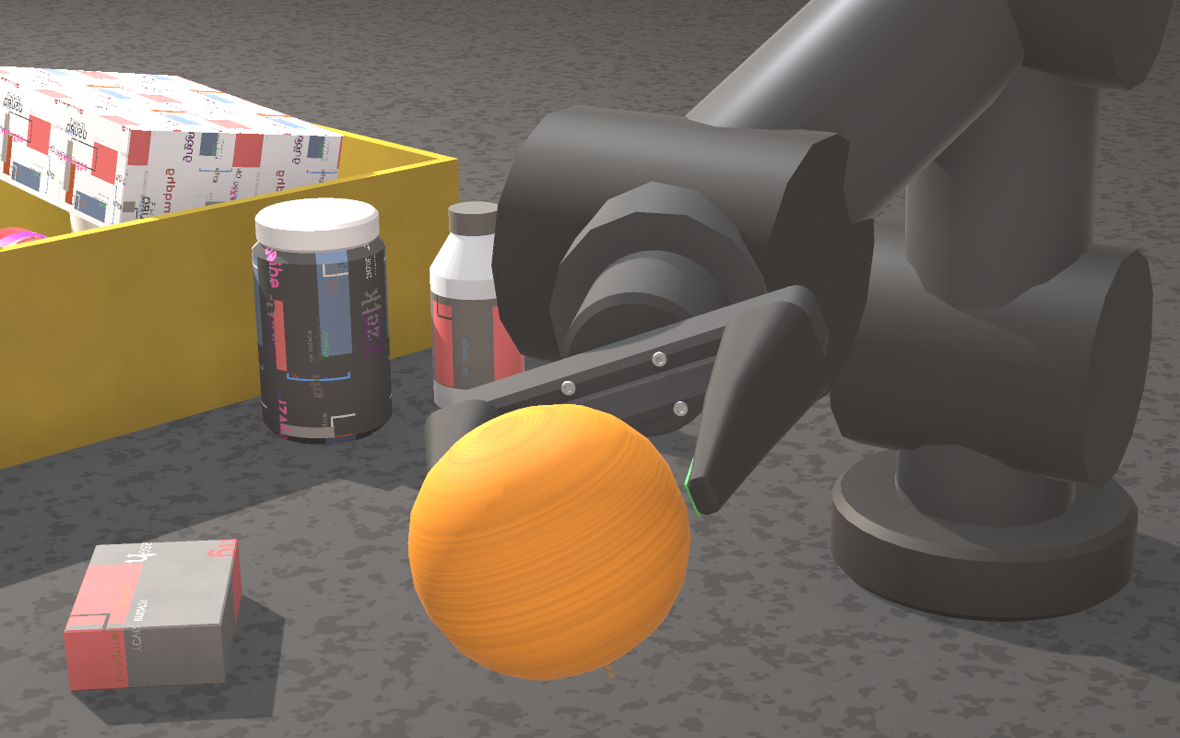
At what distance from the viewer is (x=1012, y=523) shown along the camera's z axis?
34.61 inches

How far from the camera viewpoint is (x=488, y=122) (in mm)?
1925

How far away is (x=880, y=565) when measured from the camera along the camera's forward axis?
88.0cm

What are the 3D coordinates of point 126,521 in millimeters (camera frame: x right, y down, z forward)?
(-236, 78, 979)

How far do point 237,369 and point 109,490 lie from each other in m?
0.15

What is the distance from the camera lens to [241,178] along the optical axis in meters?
1.15

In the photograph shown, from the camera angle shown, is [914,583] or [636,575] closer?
[636,575]

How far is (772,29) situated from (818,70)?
1737 mm

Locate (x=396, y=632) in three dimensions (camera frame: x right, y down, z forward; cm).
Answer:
(-8.6, 11.8, 86.0)

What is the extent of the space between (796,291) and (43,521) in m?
0.49

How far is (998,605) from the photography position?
0.86 meters

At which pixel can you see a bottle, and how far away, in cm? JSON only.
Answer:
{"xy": [468, 307], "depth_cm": 110.4}

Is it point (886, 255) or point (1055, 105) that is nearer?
point (1055, 105)

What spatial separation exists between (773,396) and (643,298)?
0.09m

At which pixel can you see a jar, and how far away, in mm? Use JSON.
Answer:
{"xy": [322, 320], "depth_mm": 1051}

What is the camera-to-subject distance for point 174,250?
43.01 inches

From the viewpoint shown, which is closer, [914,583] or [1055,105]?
[1055,105]

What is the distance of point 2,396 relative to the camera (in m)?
1.04

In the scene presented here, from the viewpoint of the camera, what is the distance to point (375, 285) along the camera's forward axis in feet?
3.49
